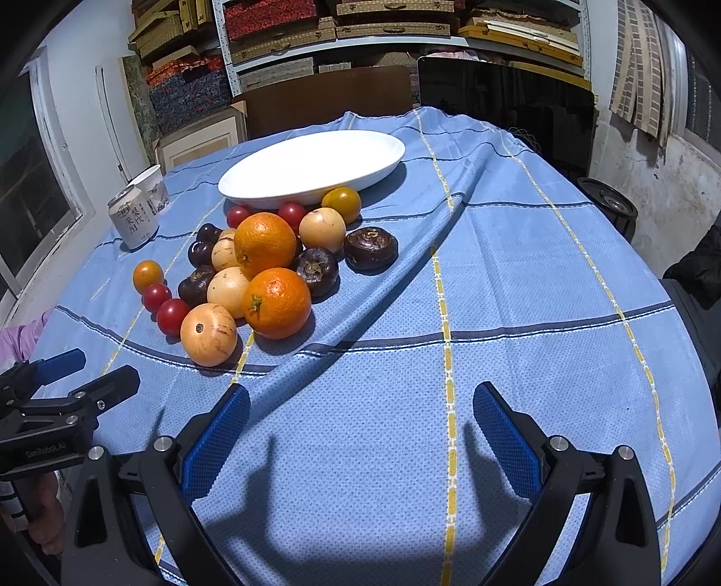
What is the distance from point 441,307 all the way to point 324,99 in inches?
52.54

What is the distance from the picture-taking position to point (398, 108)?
1.069m

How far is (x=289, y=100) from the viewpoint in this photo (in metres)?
1.041

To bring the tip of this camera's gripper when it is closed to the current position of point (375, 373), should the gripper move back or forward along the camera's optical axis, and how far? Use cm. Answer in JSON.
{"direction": "forward", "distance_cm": 3.0}

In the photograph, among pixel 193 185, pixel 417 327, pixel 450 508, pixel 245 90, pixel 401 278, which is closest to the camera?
pixel 450 508

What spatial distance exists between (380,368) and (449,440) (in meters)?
0.058

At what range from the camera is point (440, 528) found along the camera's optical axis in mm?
96

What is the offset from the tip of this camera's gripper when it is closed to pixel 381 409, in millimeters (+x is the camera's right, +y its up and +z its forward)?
(9, -19, 14)

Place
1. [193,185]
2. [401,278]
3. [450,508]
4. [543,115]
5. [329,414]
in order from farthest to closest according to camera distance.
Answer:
[543,115], [193,185], [401,278], [329,414], [450,508]

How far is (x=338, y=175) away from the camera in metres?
0.336

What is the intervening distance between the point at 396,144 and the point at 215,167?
423 mm

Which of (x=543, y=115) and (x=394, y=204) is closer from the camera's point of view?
(x=394, y=204)

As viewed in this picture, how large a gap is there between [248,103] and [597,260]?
1.519 m

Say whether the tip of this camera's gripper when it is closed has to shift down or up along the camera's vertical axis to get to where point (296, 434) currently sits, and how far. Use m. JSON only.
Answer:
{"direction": "down", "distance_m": 0.033}

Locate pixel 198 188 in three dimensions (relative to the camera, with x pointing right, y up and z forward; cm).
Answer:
(-30.6, 22.3, 41.8)

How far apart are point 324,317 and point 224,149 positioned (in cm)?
70.1

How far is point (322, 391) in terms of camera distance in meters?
0.155

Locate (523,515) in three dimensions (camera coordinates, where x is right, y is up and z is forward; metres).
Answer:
(0.080, -0.103, 0.091)

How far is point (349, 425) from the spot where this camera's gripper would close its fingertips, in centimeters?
3.0

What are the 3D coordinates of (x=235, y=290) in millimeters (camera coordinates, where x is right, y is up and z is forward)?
(-90, 12, 182)

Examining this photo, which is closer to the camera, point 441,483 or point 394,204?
point 441,483

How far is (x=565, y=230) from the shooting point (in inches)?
8.83

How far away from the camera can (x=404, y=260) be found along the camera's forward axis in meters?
0.202

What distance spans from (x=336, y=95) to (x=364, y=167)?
3.521ft

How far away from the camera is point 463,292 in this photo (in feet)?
0.627

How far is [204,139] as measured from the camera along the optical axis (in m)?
1.096

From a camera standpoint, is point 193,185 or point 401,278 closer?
point 401,278
